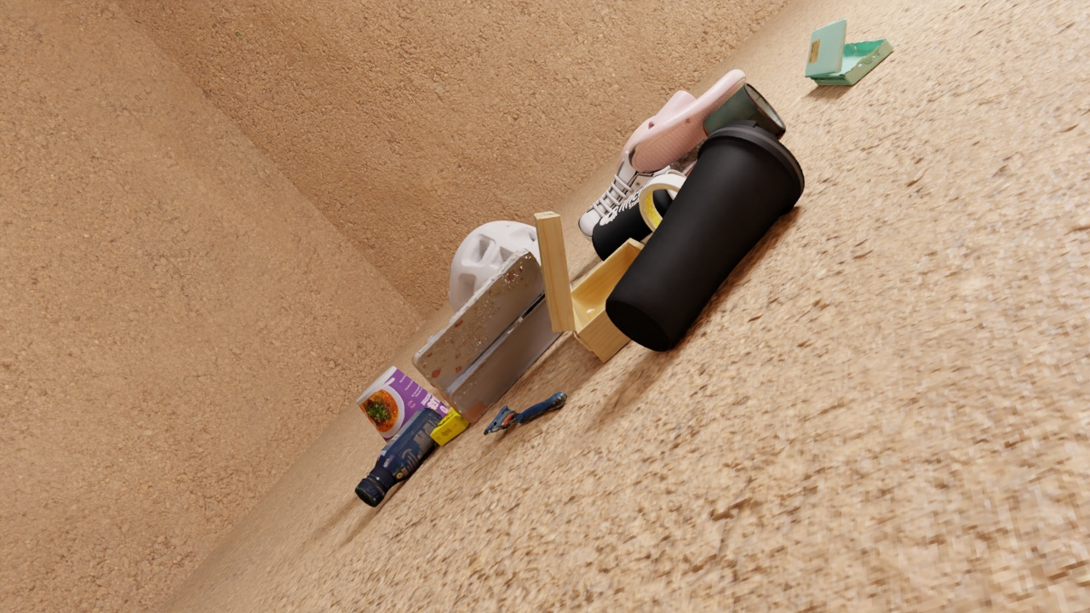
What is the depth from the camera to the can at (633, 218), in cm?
106.8
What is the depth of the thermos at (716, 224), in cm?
72.2
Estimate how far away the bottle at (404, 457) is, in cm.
112.0
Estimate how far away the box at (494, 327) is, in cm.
105.2
